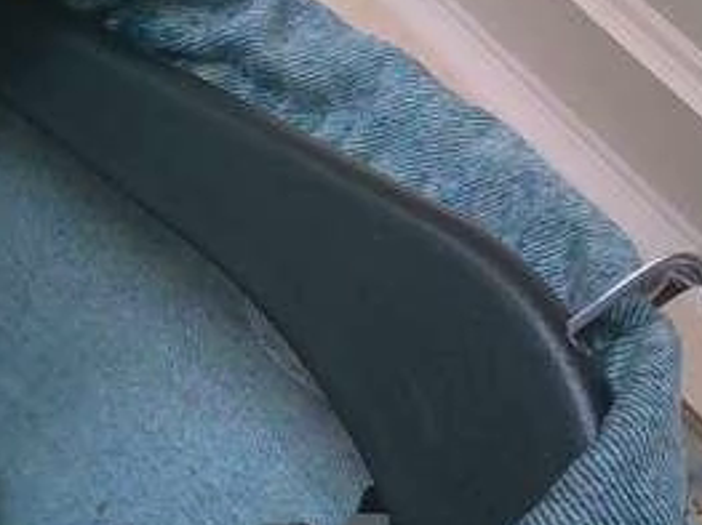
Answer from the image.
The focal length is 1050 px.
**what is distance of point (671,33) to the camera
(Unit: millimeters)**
3114 mm.

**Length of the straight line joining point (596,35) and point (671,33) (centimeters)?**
26.6 cm.

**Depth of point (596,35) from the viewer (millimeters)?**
3298 mm.

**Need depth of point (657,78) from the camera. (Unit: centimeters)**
311.6 cm.

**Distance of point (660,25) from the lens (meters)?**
3.130 m.

